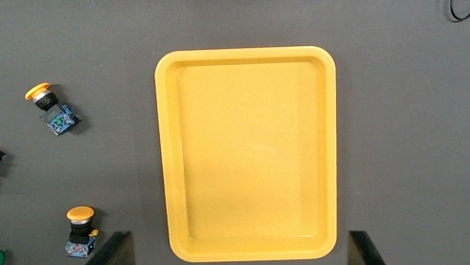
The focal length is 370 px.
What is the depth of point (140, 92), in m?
0.57
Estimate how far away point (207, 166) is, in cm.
58.8
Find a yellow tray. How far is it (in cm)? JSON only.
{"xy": [246, 152], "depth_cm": 58.2}
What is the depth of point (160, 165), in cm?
59.2
